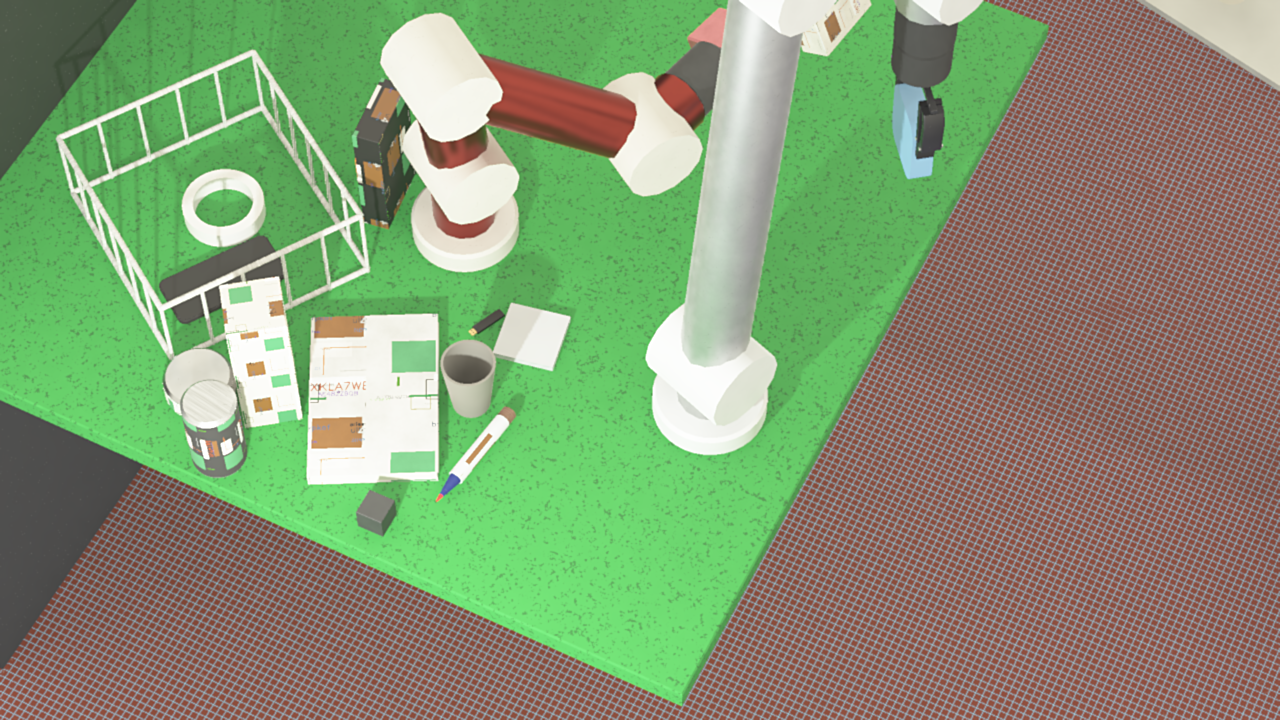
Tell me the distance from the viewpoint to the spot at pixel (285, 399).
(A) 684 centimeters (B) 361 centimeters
(B) 361 centimeters
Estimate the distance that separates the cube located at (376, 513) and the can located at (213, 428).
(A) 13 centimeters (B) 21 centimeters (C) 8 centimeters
(B) 21 centimeters
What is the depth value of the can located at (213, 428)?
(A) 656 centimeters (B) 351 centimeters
(B) 351 centimeters
